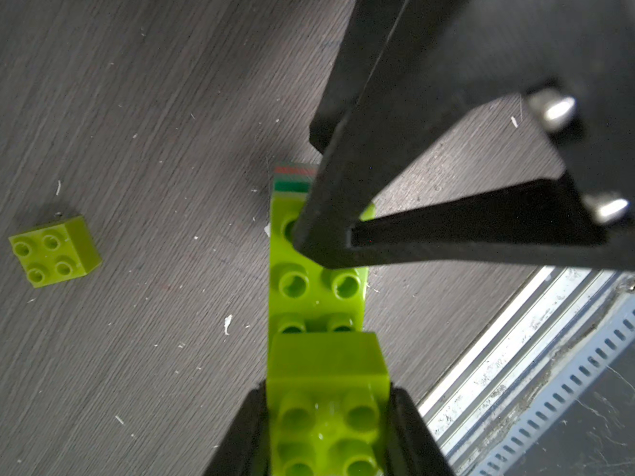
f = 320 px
How far does the square lime brick at 326,429 sit from the surface at 102,30? -> 21.8cm
The surface at 205,166 is how far from the surface at 16,238? -> 11.2cm
Could you figure out which of the square lime brick at 326,429 and the surface at 16,238 is farther away? -> the surface at 16,238
What's the z-distance of the surface at 102,30 from the camera? -> 17.8cm
distance from camera to the surface at 606,303? -> 27.5cm
Tell me how far into the scene the surface at 52,416 sits, measured from the camera. -> 24.5cm
depth check: the surface at 389,256 vs the surface at 257,66, which is farther -> the surface at 257,66
